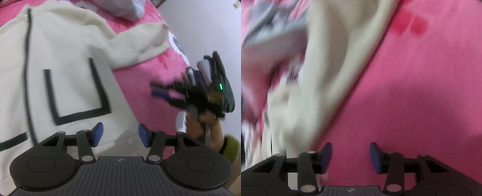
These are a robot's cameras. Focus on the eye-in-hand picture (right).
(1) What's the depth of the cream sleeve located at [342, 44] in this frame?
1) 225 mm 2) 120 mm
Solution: 1
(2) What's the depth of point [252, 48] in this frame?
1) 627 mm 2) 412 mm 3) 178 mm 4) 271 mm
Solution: 4
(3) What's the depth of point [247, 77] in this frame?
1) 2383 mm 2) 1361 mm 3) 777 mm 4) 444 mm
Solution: 4
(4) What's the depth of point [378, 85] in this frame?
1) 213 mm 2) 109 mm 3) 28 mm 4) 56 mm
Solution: 1
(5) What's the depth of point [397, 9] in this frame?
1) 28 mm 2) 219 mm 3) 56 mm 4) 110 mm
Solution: 2
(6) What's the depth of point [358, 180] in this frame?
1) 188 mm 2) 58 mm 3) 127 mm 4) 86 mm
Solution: 1
